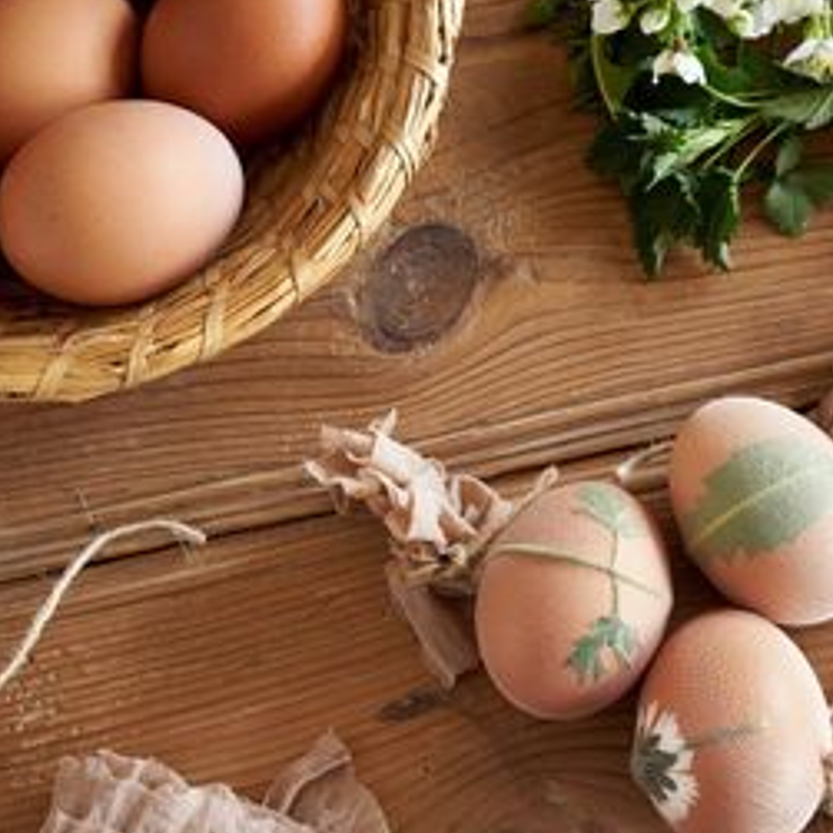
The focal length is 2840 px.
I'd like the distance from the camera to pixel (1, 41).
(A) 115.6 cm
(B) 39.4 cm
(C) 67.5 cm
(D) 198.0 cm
C
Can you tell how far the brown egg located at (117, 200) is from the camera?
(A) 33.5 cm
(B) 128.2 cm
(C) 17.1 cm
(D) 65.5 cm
D
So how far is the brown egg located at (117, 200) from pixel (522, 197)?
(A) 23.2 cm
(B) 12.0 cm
B
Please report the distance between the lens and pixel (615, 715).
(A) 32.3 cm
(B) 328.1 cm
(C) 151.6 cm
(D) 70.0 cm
D
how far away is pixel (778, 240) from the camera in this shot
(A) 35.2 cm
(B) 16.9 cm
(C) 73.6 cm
C
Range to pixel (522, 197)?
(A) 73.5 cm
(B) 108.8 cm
A
